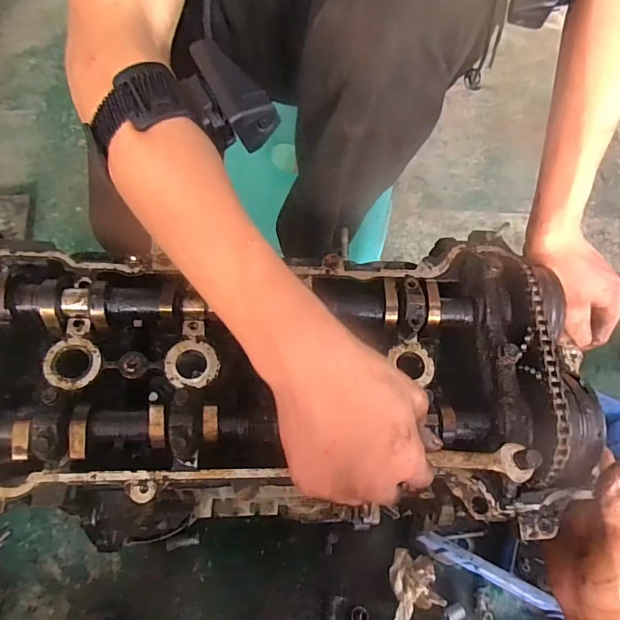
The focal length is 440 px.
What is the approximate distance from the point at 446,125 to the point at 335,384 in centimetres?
151.4

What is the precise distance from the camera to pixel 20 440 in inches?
11.36

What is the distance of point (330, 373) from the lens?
0.23 metres

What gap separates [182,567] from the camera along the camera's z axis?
0.70 metres

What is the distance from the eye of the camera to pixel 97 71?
270 millimetres

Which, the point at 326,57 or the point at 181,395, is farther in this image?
the point at 326,57

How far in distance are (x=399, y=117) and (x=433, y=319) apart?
168mm

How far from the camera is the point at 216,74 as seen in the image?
11.39 inches

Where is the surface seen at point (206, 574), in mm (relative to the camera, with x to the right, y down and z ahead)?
(-173, 443, 698)

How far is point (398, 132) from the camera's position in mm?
394

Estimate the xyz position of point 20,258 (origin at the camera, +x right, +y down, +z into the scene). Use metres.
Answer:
(-0.235, -0.040, 0.366)

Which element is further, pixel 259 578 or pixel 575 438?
pixel 259 578

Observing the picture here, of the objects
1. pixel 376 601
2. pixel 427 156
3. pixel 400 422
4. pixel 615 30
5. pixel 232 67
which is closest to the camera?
pixel 400 422

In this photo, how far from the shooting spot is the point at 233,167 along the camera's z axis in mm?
780

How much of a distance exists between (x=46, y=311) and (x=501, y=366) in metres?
0.35

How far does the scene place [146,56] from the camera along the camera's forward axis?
0.27 metres

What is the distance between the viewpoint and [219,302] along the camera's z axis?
0.26m

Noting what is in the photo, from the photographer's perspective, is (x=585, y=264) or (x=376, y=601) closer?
(x=585, y=264)

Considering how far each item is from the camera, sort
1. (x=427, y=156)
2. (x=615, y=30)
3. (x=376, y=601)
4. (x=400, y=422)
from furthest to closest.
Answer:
1. (x=427, y=156)
2. (x=376, y=601)
3. (x=615, y=30)
4. (x=400, y=422)

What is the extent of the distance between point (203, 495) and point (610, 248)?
4.458 feet

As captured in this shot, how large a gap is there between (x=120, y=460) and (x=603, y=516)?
338mm

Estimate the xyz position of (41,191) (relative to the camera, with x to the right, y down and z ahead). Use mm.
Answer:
(-644, -278, 1098)

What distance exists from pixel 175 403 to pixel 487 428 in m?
0.23
